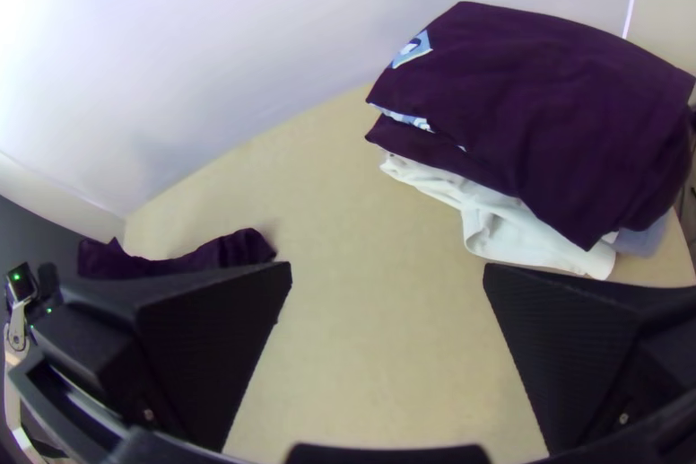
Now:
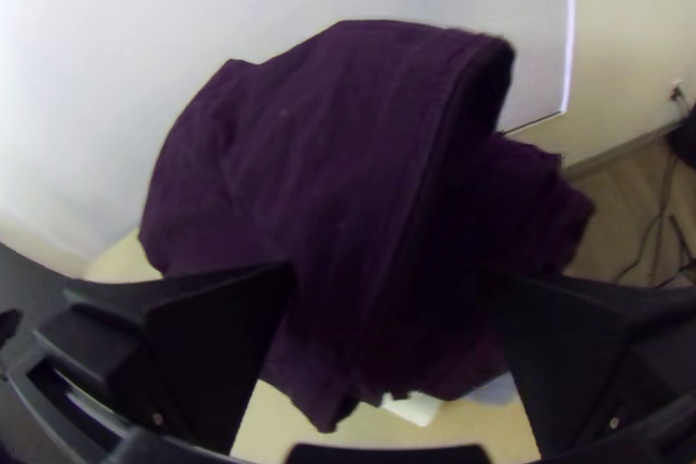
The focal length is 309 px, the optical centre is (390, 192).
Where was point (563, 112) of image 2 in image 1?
hidden
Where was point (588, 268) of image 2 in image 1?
hidden
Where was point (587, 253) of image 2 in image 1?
hidden
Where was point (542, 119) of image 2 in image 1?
hidden
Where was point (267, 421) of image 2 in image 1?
[433, 325]
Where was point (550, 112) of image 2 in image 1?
hidden
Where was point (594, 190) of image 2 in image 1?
hidden
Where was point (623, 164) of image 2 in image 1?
hidden
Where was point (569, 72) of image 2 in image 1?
hidden
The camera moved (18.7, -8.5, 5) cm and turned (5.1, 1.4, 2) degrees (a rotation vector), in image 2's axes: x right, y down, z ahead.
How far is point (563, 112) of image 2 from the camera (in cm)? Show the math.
Same point in image 1: hidden, so can't triangulate
Estimated depth ≈ 72.5 cm
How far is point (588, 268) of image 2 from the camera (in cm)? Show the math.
Same point in image 1: hidden, so can't triangulate
Estimated depth ≈ 96.5 cm
